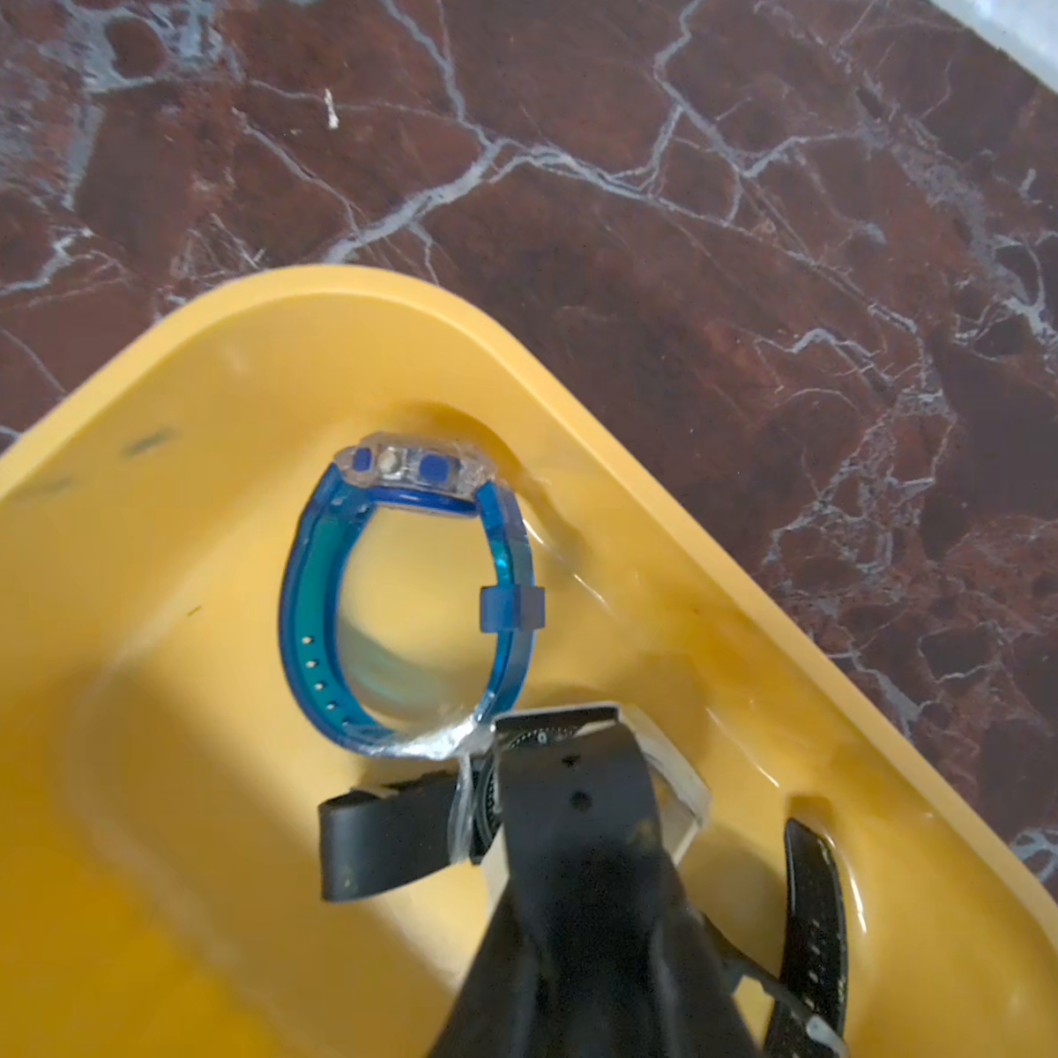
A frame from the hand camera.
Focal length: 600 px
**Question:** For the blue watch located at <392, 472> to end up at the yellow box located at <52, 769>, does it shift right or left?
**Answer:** Left

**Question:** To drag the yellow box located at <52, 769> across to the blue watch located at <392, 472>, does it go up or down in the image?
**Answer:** Up

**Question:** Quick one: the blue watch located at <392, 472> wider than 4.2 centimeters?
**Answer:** Yes

